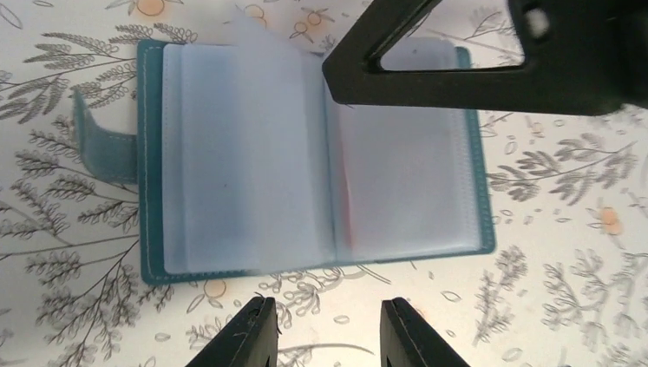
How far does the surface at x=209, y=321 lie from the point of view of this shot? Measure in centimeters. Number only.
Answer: 15.8
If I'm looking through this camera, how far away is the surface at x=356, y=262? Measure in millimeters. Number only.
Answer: 166
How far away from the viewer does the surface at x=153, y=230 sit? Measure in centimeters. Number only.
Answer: 15.0
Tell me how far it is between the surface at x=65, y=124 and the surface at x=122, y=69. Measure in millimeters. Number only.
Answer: 33
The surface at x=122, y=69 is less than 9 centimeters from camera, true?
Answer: No.
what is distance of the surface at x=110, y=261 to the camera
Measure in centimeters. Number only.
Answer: 15.1
